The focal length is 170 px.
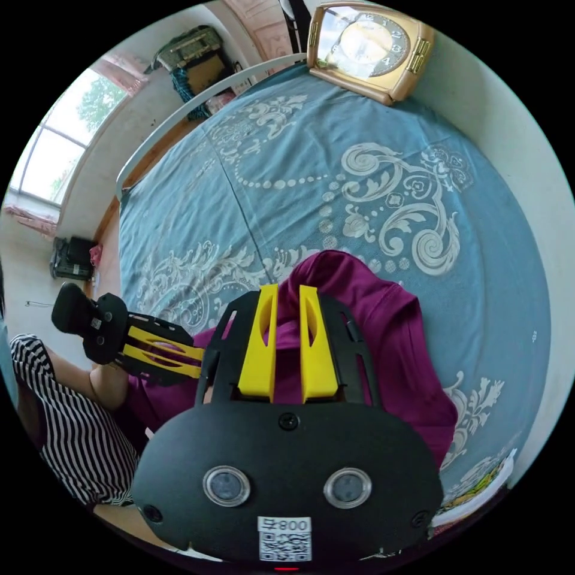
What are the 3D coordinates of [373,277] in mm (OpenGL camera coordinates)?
(106, 19, -194)

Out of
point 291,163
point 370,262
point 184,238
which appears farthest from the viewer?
point 184,238

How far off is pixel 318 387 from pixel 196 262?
30.8 cm

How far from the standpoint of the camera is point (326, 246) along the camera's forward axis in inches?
8.90

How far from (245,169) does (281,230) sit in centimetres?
17.4

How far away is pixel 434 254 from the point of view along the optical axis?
0.185 metres

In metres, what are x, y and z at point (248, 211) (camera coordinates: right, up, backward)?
(-0.069, 0.140, -0.264)

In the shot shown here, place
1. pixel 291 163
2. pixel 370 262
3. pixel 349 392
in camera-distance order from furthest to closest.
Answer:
pixel 291 163 → pixel 370 262 → pixel 349 392

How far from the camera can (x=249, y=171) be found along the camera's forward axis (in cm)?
27.4

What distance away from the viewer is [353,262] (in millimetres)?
199

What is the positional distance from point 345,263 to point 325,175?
16.3 centimetres

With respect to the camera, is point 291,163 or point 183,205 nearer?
point 291,163

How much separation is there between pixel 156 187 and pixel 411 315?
2.346ft

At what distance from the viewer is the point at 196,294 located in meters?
0.279

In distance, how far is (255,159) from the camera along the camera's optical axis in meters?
0.275

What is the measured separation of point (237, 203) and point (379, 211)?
0.239 metres

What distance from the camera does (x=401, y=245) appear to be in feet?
0.647

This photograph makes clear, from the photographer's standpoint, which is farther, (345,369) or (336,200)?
(336,200)

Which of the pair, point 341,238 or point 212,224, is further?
point 212,224

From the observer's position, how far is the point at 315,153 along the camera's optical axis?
0.241 m

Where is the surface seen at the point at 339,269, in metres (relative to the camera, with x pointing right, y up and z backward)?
(0.063, 0.029, -0.200)

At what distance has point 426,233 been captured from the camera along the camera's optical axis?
0.615ft

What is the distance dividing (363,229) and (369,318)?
0.124 m
